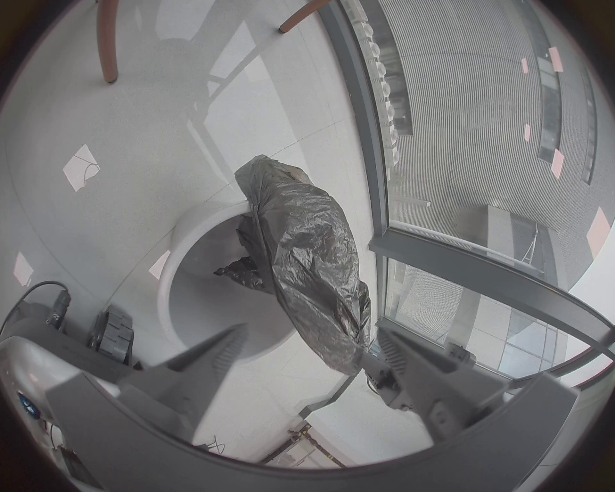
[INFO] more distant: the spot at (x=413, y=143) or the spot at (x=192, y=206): The spot at (x=413, y=143).
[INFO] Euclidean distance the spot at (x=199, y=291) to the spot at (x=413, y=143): 82.4 cm.
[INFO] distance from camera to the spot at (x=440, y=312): 108.0 cm.
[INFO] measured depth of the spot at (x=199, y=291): 28.9 cm.
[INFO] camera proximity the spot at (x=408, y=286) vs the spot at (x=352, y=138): The spot at (x=352, y=138).
